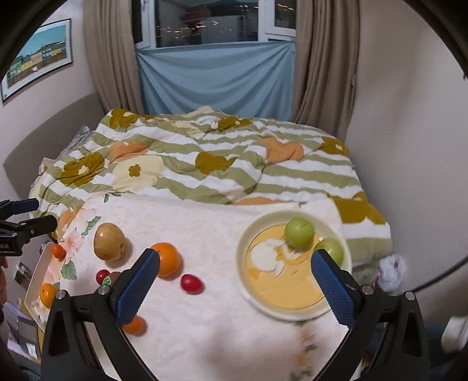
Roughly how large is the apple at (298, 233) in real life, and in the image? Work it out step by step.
Physical size ≈ 5.1 cm
Edges: (290, 246), (307, 220)
Size in the image = sqrt((307 - 290)^2 + (246 - 220)^2) = 31 px
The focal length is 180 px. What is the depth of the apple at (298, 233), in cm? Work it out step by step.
Depth = focal length * physical size / size in the image = 180 * 5.1 / 31 = 29.6 cm
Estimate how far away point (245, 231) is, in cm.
29.6
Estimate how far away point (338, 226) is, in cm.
32.2
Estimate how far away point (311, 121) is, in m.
1.198
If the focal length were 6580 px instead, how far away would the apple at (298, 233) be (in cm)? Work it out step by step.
Depth = focal length * physical size / size in the image = 6580 * 5.1 / 31 = 1082.5 cm
